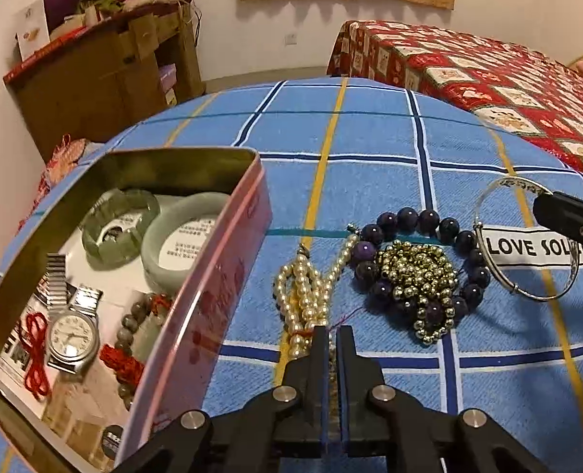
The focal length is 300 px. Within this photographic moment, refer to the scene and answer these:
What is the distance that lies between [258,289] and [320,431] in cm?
10.2

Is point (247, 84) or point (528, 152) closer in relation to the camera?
point (528, 152)

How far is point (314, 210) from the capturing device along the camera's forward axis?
7.64 inches

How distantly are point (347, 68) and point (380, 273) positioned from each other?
120.4 centimetres

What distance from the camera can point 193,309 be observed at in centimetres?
11.1

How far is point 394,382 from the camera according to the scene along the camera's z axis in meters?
0.115

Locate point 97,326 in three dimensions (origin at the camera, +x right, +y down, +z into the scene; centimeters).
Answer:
(-12.0, 5.0, 14.5)

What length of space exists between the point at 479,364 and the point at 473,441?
8.5 centimetres

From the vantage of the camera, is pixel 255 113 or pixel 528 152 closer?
pixel 528 152

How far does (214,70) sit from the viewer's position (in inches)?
75.34

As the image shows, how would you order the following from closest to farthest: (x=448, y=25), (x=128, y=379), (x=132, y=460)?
(x=132, y=460), (x=128, y=379), (x=448, y=25)

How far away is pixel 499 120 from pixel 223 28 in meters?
2.030

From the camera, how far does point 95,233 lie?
192mm

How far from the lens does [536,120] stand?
305 millimetres

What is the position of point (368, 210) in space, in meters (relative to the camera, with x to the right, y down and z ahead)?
(0.050, -0.017, 0.190)

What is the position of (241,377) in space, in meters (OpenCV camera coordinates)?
(-0.025, 0.065, 0.126)

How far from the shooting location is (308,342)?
13.5 cm

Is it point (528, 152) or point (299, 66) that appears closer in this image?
point (528, 152)

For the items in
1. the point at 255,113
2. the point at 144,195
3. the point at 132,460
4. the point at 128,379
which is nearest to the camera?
the point at 132,460

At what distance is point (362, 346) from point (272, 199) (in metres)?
0.117

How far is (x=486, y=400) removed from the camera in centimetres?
10.0

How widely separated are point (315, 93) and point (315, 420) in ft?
1.062

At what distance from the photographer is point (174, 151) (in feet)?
0.603
